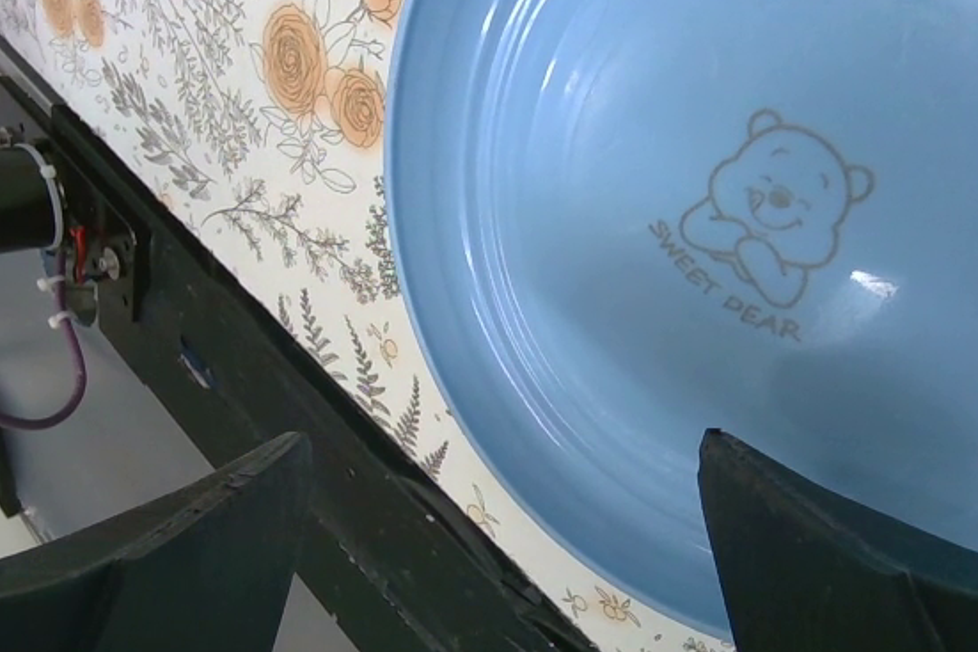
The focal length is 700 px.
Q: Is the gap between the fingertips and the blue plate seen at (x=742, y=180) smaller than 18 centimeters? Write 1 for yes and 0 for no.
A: 1
